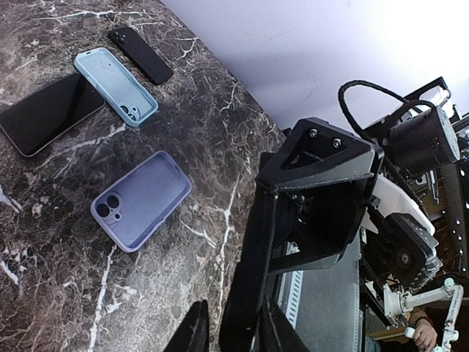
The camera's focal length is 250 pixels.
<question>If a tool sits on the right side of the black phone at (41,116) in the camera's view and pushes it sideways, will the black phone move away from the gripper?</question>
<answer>Yes</answer>
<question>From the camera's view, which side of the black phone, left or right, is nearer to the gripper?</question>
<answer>Right</answer>
